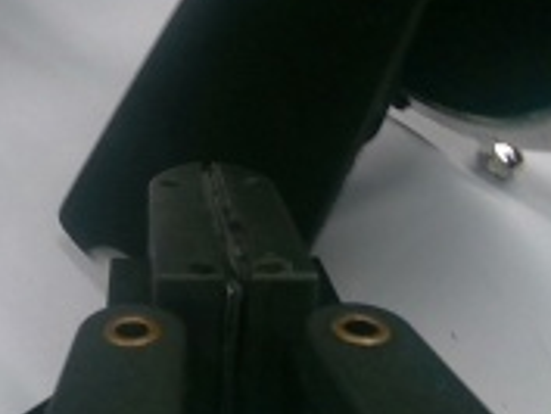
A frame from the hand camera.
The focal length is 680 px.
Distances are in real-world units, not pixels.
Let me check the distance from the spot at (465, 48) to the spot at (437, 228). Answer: About 2.0 in.
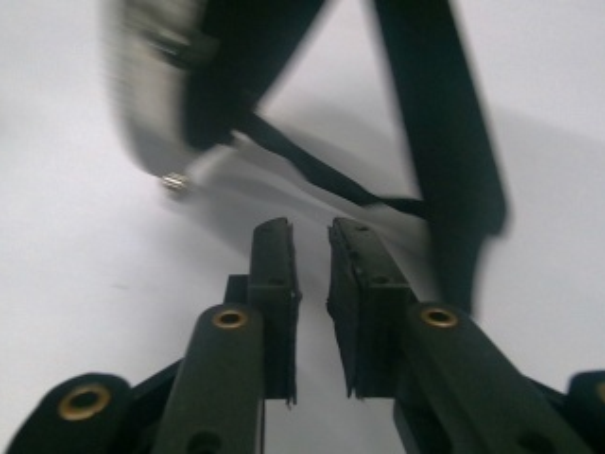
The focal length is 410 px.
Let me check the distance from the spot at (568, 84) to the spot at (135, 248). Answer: About 9.5 in.
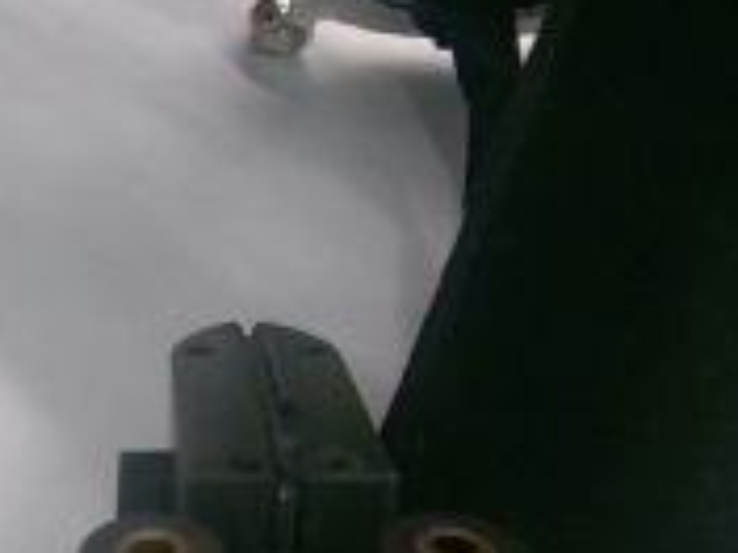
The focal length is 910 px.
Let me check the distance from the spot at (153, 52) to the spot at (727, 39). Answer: About 4.0 in.
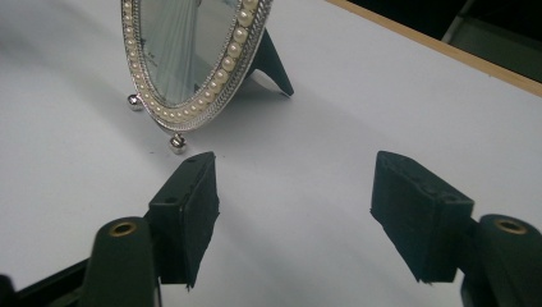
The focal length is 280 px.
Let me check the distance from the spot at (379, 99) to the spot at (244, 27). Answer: About 7.1 in.
